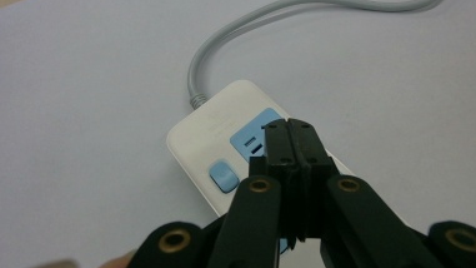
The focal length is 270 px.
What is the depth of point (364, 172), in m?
0.179
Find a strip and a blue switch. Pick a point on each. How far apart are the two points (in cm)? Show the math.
Strip: pixel (206, 137), depth ≈ 16.9 cm
Blue switch: pixel (223, 174), depth ≈ 15.5 cm
Gap in the image plane ≈ 2.4 cm
Depth gap = 16.9 - 15.5 = 1.4 cm
Straight-line distance = sqrt(gap in the image plane^2 + depth gap^2) = sqrt(2.4^2 + 1.4^2) = 2.8 cm
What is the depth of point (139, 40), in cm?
25.8
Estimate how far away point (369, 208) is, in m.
0.063
